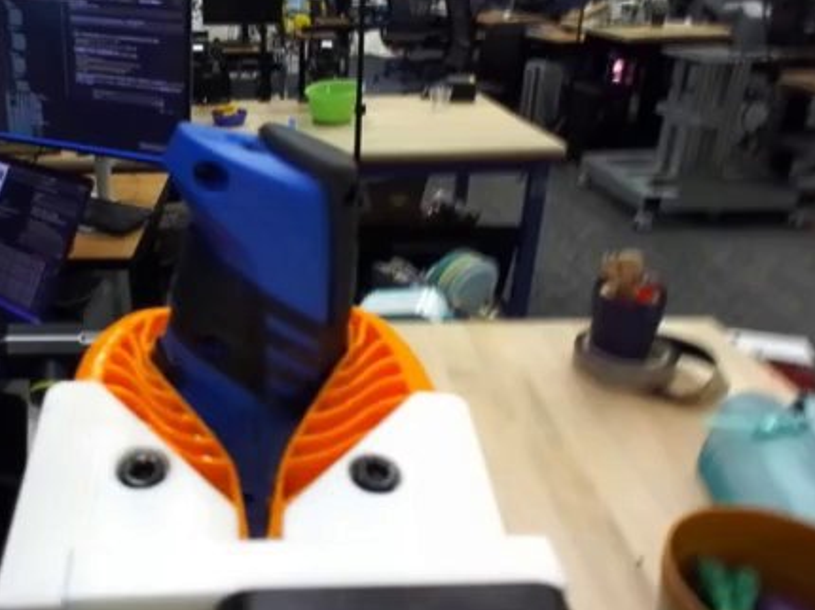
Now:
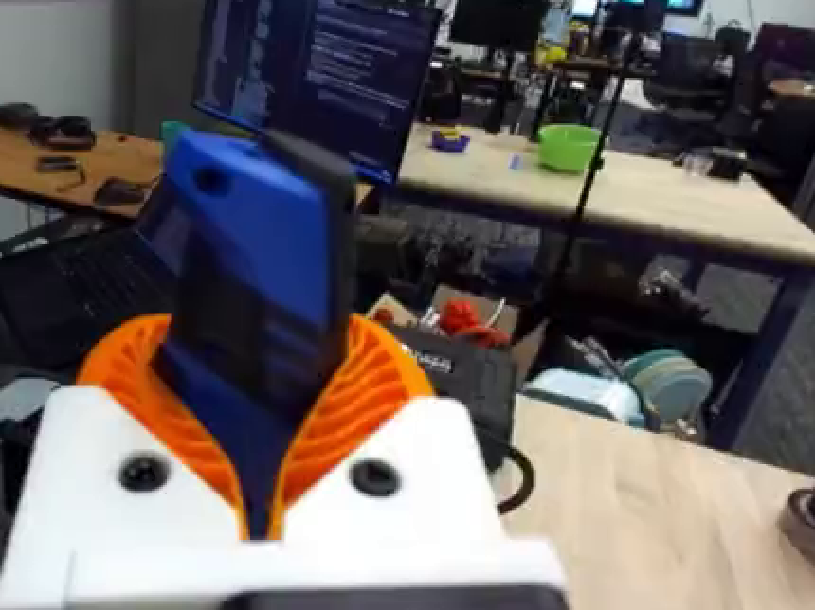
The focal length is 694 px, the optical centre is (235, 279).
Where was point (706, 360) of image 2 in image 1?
[488, 255]
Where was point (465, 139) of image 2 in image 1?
[242, 112]
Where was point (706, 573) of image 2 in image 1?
[532, 421]
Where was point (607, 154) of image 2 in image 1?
[366, 100]
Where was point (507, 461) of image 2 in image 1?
hidden
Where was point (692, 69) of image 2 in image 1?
[416, 15]
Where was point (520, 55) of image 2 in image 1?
[271, 27]
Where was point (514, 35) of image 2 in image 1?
[261, 9]
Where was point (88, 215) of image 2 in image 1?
out of view
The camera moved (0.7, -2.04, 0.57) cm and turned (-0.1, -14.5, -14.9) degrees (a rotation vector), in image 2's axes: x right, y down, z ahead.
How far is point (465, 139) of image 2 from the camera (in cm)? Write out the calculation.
Match in image 1: (242, 112)
Lens distortion: small
With the camera's turn undone = (242, 112) rotated by (0.1, 14.5, 14.9) degrees = (466, 135)
Disparity in y = 135 − 139 = -4 px, too small to triangulate
Depth by eye ≈ 252.5 cm
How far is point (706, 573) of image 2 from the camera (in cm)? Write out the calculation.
Match in image 1: (532, 421)
Lens distortion: small
With the camera's turn undone = (532, 421) rotated by (0.1, 14.5, 14.9) degrees = (711, 548)
Disparity in y = 548 − 573 = -25 px
Pixels from centre = 548 − 279 = 269 px
Depth = (focal length × move down − pixels from centre × move ahead) ÷ disparity = (694 × (-2.04) − 269 × 0.57) ÷ (-25) = (-1415.76 − 153.33) ÷ (-25) = -1569.09 ÷ (-25) = 62.8 cm
